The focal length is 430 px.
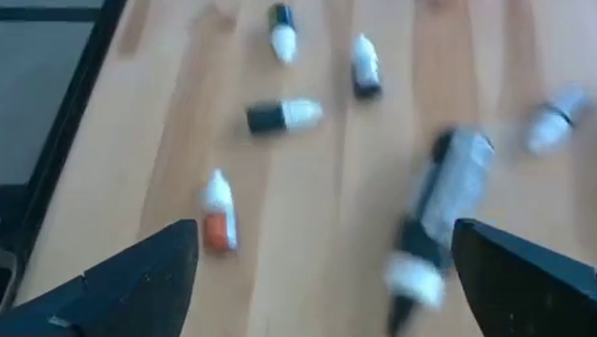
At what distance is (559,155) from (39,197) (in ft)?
1.098

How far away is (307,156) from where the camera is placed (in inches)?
10.93

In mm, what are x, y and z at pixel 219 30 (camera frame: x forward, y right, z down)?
(334, -62, -107)

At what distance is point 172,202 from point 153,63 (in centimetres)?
11.8

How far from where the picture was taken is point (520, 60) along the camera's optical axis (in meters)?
0.298

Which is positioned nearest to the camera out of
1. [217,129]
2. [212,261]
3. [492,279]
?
[492,279]

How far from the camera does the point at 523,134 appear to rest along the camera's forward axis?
0.272m

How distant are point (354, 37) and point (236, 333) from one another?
0.221 metres

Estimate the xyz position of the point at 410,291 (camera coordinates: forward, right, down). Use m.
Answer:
(0.210, 0.055, 0.061)

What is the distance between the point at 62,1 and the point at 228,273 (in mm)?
1132

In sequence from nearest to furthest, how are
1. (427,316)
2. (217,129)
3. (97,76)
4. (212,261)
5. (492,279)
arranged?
(492,279), (427,316), (212,261), (217,129), (97,76)

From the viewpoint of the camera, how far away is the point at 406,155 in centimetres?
27.2

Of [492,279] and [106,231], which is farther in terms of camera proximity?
[106,231]

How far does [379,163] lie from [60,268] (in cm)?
20.7

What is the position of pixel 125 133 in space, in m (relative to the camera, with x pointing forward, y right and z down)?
(0.298, -0.122, -0.025)

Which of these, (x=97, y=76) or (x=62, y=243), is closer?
(x=62, y=243)

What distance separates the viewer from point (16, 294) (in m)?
0.252

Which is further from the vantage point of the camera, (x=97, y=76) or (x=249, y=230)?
(x=97, y=76)

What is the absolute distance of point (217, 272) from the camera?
248mm

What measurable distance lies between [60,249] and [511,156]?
0.940 ft

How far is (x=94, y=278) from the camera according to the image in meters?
0.072

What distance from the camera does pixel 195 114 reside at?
300 mm

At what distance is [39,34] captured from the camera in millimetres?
1057
